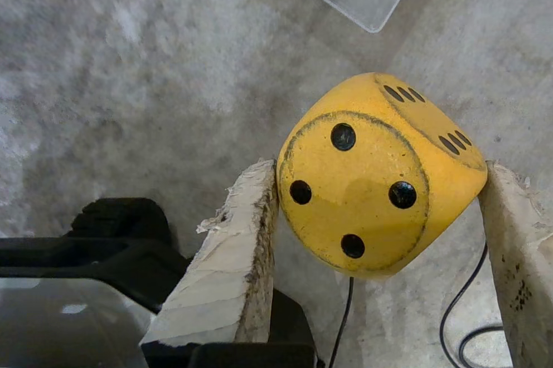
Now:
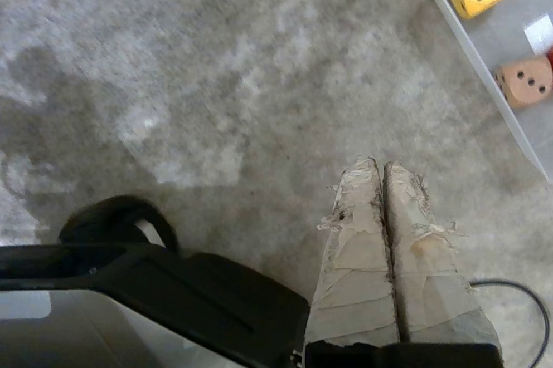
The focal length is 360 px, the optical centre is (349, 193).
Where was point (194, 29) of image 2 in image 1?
[32, 44]
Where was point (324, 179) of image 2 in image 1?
[199, 135]
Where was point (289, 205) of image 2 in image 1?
[181, 173]
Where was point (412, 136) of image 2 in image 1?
[255, 58]
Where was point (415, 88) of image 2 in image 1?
[236, 12]
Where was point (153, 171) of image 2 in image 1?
[56, 189]
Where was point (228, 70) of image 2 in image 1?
[75, 69]
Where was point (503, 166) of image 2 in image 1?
[353, 50]
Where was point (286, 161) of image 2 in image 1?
[160, 132]
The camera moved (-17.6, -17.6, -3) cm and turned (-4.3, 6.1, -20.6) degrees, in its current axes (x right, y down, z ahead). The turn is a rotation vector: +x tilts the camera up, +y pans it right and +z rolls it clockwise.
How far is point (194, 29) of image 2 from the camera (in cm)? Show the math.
Same point in image 1: (32, 44)
Lens distortion: small
With the camera's turn undone = (32, 44) rotated by (4.3, -6.1, 20.6) degrees = (32, -133)
Parallax in x = 32 - 194 = -162 px
Pixels from centre = 32 - 349 = -317 px
Depth = (focal length · move right - pixels from centre · move ahead) / parallax = (360 · (-17.6) - (-317) · (-3)) / (-162) = (-6336 - 951) / (-162) = -7287 / (-162) = 45.0 cm
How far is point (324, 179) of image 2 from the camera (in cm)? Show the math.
Same point in image 1: (199, 135)
Lens distortion: small
With the camera's turn undone = (199, 135) rotated by (4.3, -6.1, 20.6) degrees = (187, 44)
Parallax in x = 187 - 324 = -137 px
Pixels from centre = 187 - 349 = -162 px
Depth = (focal length · move right - pixels from centre · move ahead) / parallax = (360 · (-17.6) - (-162) · (-3)) / (-137) = (-6336 - 486) / (-137) = -6822 / (-137) = 49.8 cm
